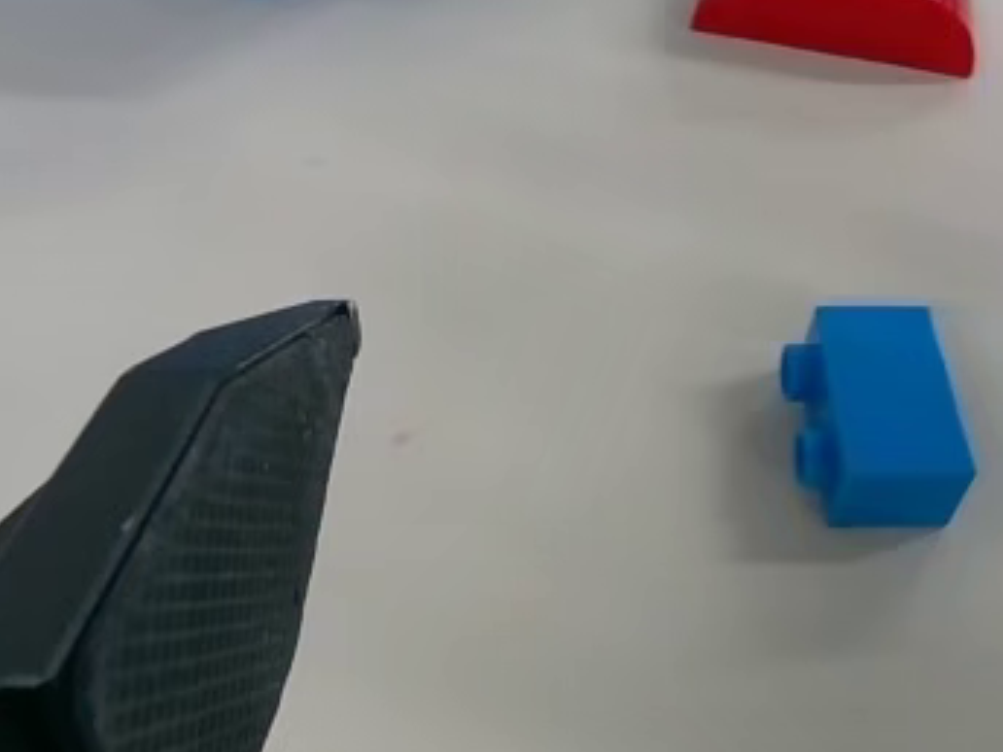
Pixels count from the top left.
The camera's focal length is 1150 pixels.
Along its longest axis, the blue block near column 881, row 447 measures 34 mm.
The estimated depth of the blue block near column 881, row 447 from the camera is 165 mm.
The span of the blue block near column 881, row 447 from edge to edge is 24 mm.
